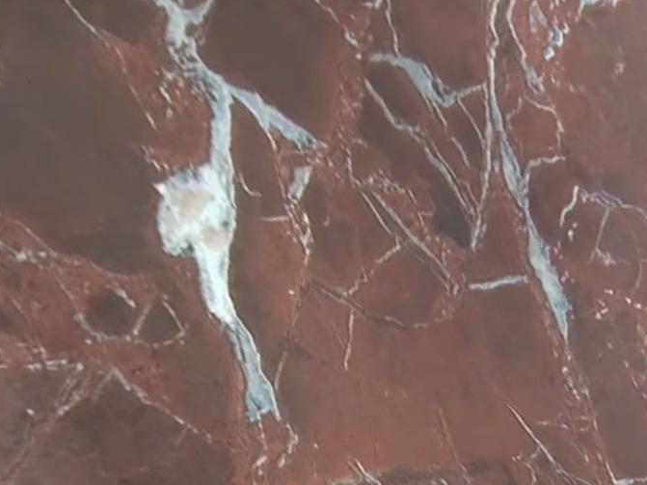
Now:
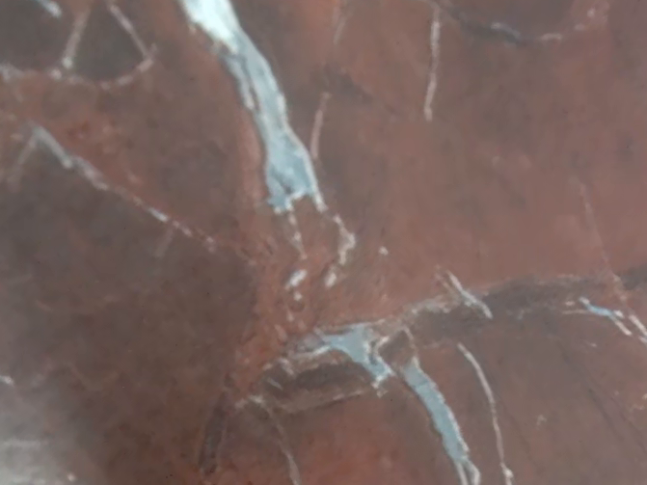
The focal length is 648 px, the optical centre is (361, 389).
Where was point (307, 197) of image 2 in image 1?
[270, 412]
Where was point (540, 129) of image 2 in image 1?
[414, 376]
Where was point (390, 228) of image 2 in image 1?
[320, 432]
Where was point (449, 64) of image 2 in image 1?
[359, 338]
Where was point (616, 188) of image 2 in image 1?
[462, 412]
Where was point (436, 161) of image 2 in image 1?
[350, 393]
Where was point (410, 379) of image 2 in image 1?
out of view
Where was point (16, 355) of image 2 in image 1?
out of view
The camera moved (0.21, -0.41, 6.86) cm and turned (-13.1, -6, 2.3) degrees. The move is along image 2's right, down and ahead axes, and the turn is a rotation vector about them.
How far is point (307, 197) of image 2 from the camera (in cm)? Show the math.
Same point in image 1: (270, 412)
Lens distortion: small, but non-square pixels can throw off triangulation
Depth ≈ 11.1 cm
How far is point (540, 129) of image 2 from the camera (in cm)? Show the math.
Same point in image 1: (414, 376)
Lens distortion: small, but non-square pixels can throw off triangulation
Depth ≈ 12.0 cm
